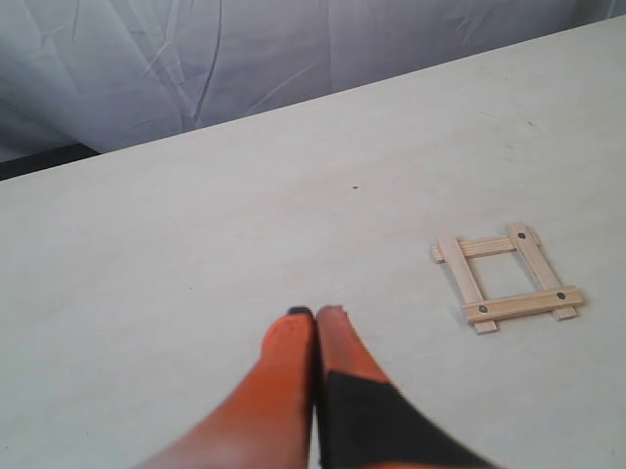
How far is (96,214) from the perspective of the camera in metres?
0.568

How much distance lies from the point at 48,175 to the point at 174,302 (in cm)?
27.9

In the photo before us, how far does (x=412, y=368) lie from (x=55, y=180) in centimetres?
48.7

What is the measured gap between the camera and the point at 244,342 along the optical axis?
1.466 ft

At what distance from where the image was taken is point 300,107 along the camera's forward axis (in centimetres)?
68.8

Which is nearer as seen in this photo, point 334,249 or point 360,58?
point 334,249

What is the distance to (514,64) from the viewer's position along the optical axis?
2.404 ft

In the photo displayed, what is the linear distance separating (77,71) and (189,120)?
17.8 centimetres

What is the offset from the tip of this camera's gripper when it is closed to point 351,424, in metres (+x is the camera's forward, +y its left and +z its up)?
(-0.050, -0.004, 0.001)

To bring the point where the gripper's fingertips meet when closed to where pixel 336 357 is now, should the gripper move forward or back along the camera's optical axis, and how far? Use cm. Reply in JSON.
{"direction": "back", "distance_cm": 2.9}

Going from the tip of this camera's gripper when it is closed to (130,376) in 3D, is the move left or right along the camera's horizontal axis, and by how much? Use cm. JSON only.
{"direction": "left", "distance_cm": 16.2}

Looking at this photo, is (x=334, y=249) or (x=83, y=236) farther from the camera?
(x=83, y=236)

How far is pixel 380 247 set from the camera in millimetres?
511

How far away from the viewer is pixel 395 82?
0.718 metres

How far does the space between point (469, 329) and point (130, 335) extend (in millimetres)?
316

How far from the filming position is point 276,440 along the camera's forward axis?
65 mm

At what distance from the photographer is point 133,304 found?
48.1 cm

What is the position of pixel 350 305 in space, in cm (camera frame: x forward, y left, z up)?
(46.6, -3.8, -9.0)

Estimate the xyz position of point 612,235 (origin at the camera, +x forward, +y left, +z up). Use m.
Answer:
(0.504, -0.312, -0.024)

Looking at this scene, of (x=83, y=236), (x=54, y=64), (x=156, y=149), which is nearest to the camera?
(x=83, y=236)

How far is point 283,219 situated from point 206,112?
13.78 inches

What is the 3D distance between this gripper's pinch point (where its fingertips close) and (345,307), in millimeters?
352

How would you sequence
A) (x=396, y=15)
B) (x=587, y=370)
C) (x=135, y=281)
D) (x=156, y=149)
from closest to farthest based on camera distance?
(x=587, y=370) < (x=135, y=281) < (x=156, y=149) < (x=396, y=15)

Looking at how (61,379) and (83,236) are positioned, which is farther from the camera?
(83,236)

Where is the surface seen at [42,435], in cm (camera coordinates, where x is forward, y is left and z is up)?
(40.2, 22.2, -18.4)

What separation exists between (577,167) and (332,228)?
0.995 ft

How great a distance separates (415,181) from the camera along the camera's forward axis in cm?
57.5
